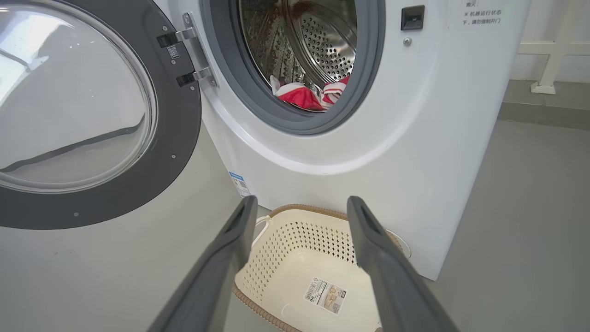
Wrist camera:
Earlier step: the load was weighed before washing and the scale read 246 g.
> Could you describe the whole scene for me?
A white front-loading washing machine stands on a grey floor with its round door swung open, and some red and white fabric is inside the metal drum. A cream basket with a tan rim sits on the floor in front of it. Two dark gripper fingers reach in from the bottom of the view.
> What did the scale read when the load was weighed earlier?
246 g
> The point at (x=544, y=112) vs point (x=336, y=278): how much deeper into the scene is the first? Tell me briefly.
Approximately 247 mm.
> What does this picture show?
It shows a gripper facing an open front-loading washing machine with red and white fabric inside and a basket on the floor in front.
> I need to know: is point (x=286, y=180) nearer the camera than point (x=537, y=70) is? True or false?
true
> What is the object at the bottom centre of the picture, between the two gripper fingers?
It is a cream plastic basket with small holes in its sides.
